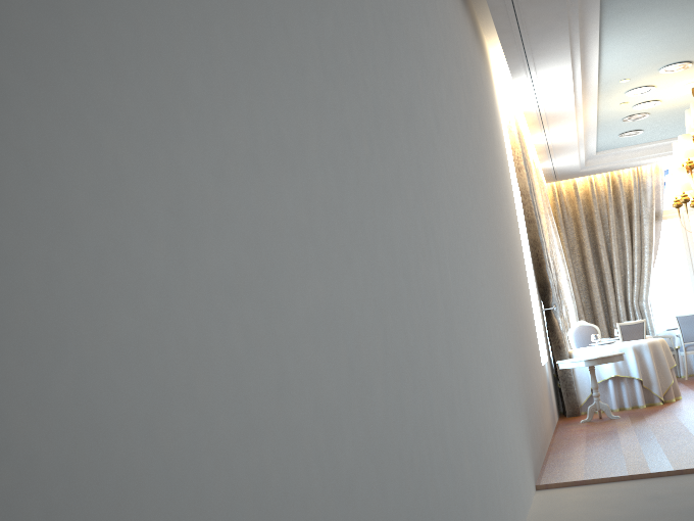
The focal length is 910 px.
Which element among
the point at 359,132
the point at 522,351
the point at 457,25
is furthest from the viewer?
the point at 522,351

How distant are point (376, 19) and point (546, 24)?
18.0ft

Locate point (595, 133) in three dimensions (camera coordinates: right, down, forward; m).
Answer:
(4.15, -2.12, 14.95)

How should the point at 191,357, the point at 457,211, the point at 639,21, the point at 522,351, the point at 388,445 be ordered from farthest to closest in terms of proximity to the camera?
the point at 639,21 > the point at 522,351 > the point at 457,211 > the point at 388,445 > the point at 191,357

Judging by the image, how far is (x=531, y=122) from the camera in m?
12.6

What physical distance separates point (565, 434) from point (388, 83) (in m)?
7.20

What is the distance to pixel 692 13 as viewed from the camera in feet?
31.8

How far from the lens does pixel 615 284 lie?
1755 centimetres

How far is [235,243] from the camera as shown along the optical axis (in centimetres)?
173

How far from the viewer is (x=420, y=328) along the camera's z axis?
3442mm

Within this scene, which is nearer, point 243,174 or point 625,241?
point 243,174

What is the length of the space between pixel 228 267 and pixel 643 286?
16773 millimetres

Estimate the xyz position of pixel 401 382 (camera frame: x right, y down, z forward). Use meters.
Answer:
(0.18, 0.40, 2.95)

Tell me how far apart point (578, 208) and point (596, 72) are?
6.90m

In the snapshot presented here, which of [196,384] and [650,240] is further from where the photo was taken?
[650,240]

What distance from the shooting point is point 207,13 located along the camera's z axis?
179cm

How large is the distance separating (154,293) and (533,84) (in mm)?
10059

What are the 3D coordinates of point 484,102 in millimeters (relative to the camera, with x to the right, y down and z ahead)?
(1296, -1488, 8476)

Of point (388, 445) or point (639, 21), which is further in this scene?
point (639, 21)

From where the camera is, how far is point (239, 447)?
1.59 meters

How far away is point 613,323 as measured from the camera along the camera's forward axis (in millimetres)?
17515

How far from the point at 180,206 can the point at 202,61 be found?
1.15 feet

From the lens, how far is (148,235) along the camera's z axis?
4.56 feet
